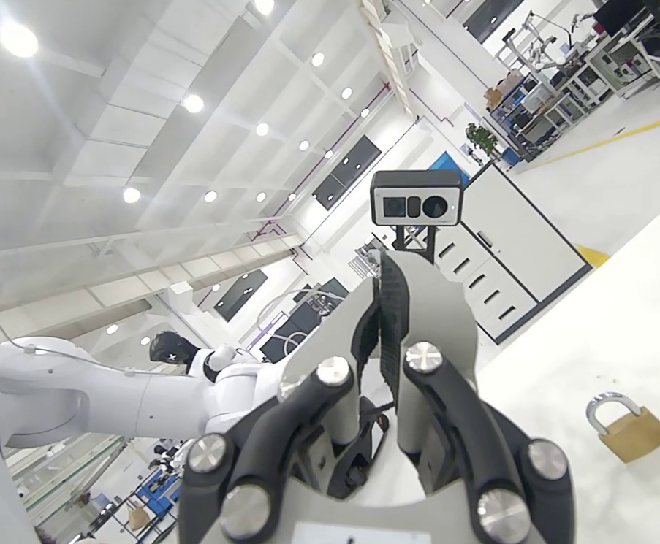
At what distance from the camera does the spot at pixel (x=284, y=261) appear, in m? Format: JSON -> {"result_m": 6.39}
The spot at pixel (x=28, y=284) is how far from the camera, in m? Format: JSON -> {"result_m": 4.18}
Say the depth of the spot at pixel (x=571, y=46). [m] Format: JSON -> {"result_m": 5.11}
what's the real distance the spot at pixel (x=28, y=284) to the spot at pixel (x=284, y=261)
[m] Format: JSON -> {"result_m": 3.57}
